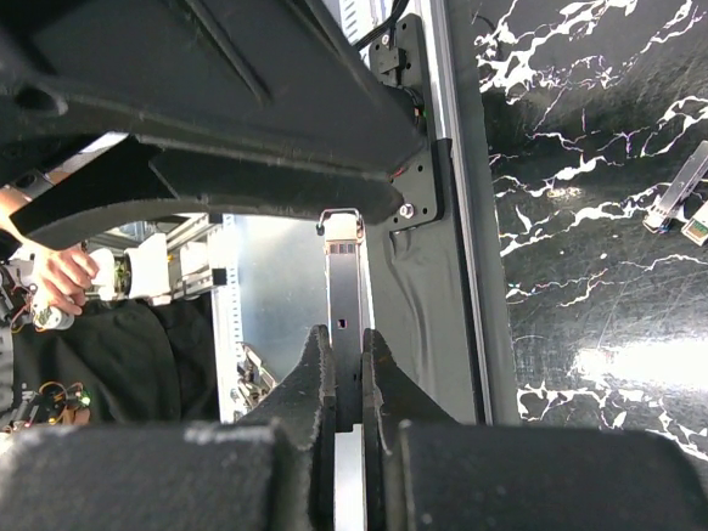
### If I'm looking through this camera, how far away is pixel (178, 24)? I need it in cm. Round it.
Roughly 11 centimetres.

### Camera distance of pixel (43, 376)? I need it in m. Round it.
I'd say 0.90 metres.

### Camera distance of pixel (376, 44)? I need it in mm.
Looks like 490 millimetres.

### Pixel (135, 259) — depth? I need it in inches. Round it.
Estimated at 41 inches.

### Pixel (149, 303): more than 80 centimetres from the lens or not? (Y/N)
Y

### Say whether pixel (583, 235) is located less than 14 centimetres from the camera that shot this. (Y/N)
N

